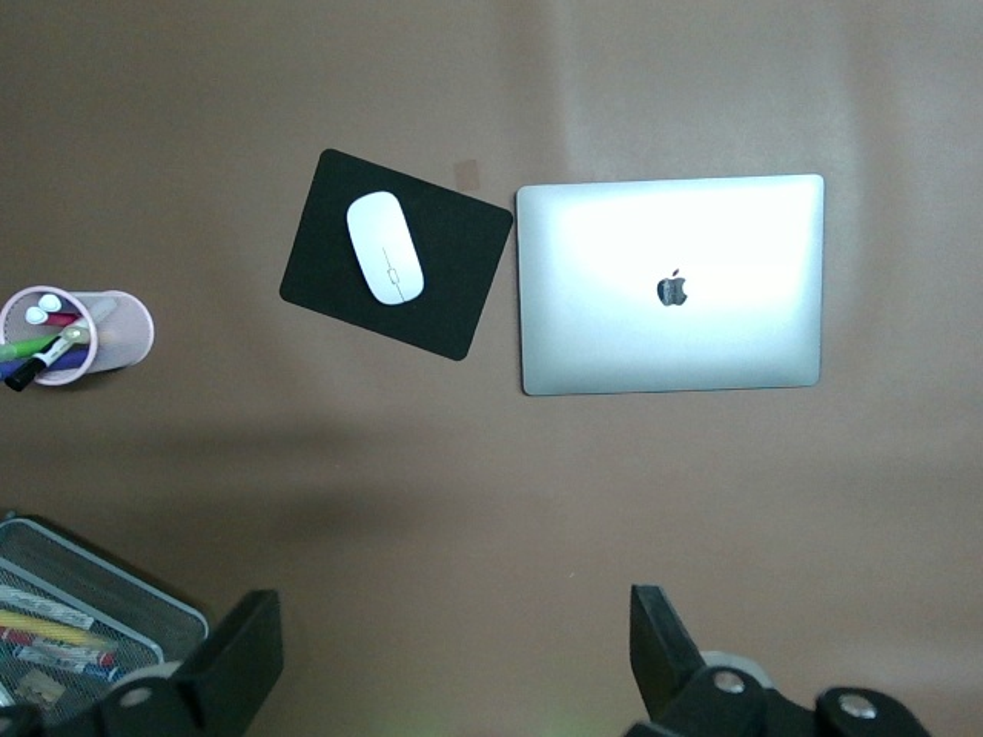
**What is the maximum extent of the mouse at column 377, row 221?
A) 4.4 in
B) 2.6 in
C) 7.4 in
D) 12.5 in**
A

